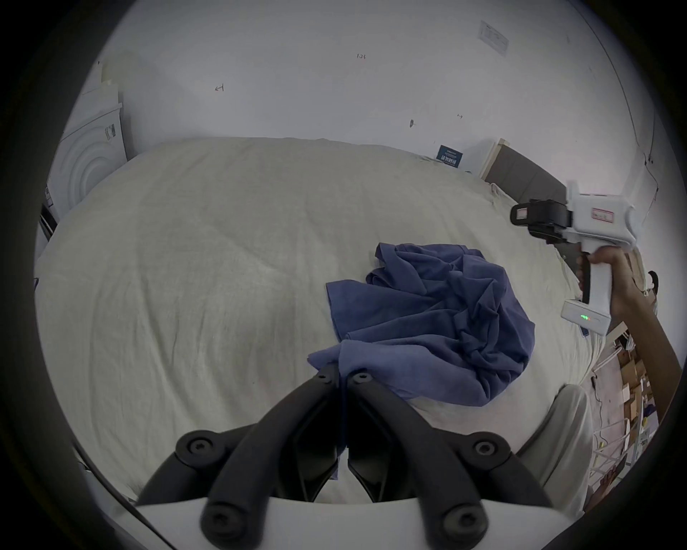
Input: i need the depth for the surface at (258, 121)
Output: Its depth is about 74.3 cm.
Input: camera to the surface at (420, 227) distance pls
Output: The surface at (420, 227) sits about 42.1 cm away.
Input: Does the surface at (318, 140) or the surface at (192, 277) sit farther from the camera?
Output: The surface at (318, 140) is farther.
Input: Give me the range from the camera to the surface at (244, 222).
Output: 31.9 cm.
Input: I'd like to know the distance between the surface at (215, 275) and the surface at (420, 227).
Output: Somewhere around 40.2 cm.
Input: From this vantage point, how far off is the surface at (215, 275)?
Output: Estimated at 24.4 cm.
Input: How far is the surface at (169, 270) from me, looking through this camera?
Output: It's 22.7 cm away.
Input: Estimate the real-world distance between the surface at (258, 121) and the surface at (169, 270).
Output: Around 92.0 cm.
